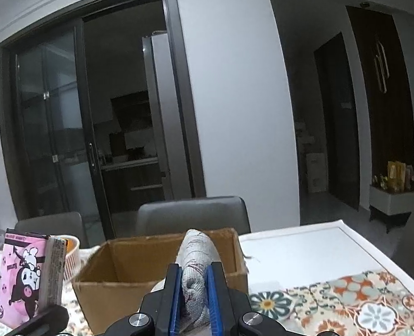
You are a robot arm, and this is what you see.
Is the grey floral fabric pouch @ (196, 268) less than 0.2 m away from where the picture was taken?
Yes.
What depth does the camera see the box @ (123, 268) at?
421 mm.
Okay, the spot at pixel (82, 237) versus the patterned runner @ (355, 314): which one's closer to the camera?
The patterned runner @ (355, 314).
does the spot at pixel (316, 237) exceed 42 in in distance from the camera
No.
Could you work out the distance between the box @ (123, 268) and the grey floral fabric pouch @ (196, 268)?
367 mm.
